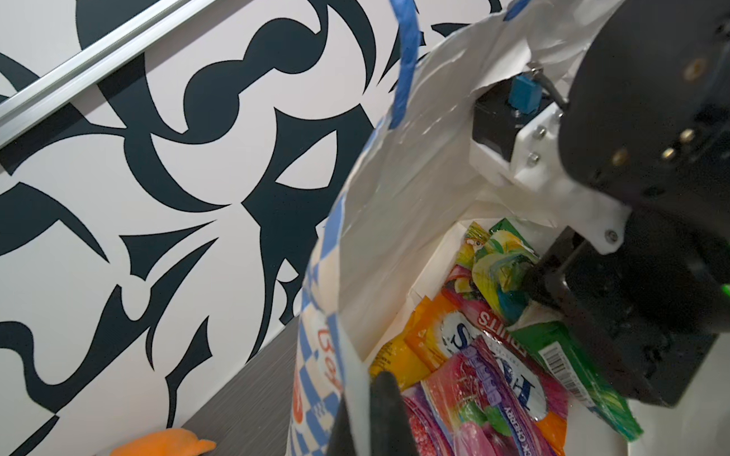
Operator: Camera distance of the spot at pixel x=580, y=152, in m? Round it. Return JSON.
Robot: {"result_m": 0.10}
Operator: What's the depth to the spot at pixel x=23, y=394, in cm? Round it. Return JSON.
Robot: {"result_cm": 48}
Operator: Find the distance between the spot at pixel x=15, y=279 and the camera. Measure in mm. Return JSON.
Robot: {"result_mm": 444}
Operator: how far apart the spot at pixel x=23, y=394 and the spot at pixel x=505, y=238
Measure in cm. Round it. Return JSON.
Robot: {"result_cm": 59}
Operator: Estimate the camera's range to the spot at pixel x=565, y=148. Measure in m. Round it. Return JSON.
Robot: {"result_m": 0.11}
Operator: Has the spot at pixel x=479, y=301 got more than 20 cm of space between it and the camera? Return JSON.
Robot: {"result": true}
